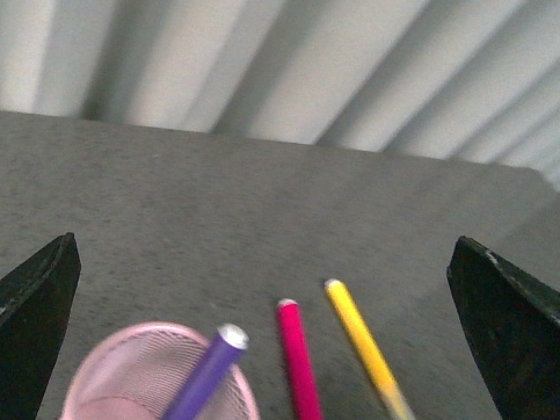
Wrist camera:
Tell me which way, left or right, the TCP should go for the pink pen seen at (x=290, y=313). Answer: right
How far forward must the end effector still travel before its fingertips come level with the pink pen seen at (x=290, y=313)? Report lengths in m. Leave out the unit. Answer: 0.201
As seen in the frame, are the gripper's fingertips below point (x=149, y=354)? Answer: no
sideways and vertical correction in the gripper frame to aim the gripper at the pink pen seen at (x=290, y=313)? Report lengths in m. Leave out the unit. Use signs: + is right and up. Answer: 0.053, -0.248
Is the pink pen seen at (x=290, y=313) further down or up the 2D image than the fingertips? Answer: down
